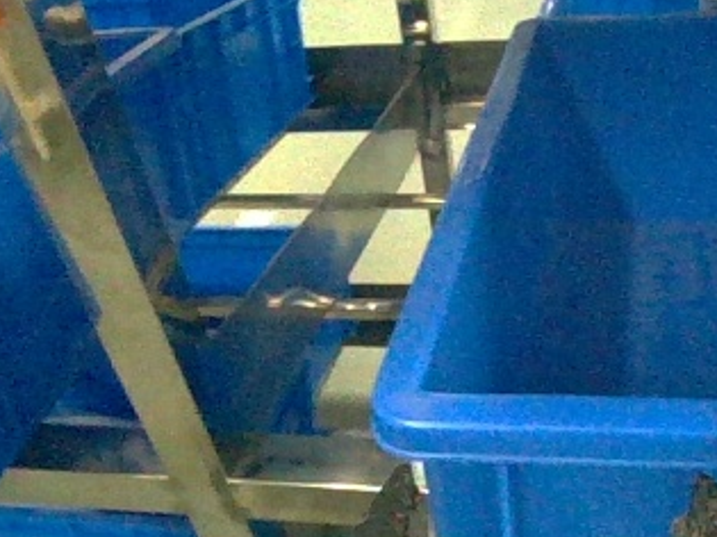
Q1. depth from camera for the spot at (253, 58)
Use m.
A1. Roughly 1.023 m

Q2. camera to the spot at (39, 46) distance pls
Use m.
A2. Roughly 0.387 m

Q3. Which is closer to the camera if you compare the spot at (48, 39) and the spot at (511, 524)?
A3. The spot at (511, 524)

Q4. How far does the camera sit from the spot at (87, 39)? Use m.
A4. Roughly 0.415 m

